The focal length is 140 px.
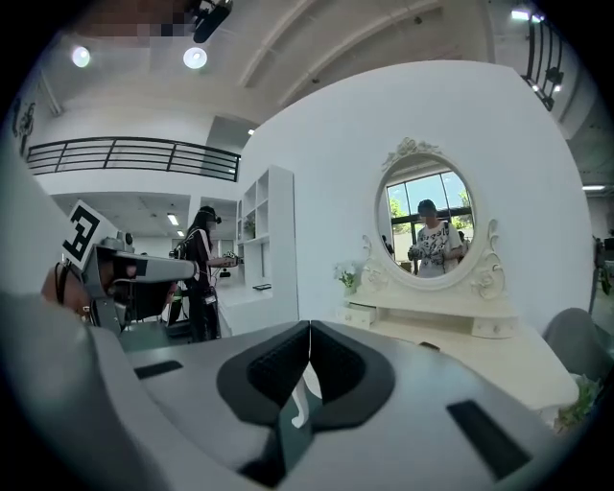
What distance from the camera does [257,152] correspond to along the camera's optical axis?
6.945ft

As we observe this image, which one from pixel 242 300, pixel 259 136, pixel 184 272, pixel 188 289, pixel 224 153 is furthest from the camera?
pixel 224 153

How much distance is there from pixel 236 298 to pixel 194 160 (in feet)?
11.092

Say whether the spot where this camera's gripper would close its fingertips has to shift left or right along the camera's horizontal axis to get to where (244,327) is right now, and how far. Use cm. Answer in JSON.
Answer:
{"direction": "left", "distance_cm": 46.1}

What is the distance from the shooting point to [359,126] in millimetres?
763

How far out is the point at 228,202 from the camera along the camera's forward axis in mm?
2872

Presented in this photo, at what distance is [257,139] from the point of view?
218.8 centimetres

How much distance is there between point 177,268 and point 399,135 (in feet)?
3.337

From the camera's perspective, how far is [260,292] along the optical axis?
4.072ft

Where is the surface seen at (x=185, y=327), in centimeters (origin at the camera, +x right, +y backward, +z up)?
(-151.0, -132.5, -96.6)

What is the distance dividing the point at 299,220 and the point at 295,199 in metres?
0.218

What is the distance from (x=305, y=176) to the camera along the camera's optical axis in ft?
3.880

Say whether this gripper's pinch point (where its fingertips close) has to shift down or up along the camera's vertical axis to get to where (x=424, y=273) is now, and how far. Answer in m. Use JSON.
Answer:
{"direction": "down", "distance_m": 0.060}

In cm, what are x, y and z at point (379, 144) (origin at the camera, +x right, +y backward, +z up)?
(40.9, -68.2, 60.6)

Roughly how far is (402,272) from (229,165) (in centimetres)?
399.6

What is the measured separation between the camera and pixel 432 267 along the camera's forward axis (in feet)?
1.734

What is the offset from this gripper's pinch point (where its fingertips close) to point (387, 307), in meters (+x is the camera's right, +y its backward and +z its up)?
(0.333, -0.430, -0.191)

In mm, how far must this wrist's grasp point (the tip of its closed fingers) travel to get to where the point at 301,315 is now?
1239

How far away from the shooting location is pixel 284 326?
9.6 centimetres

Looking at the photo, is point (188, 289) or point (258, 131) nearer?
point (188, 289)

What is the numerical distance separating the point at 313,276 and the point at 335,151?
0.965 m

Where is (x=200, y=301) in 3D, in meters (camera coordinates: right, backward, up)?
(-1.088, -1.217, -0.533)

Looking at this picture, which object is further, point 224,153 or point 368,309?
point 224,153

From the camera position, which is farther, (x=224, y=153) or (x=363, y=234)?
(x=224, y=153)

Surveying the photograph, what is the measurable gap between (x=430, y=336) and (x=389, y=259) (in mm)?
375

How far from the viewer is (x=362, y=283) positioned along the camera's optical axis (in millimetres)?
754

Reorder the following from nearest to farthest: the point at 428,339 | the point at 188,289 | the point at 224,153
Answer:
the point at 428,339, the point at 188,289, the point at 224,153
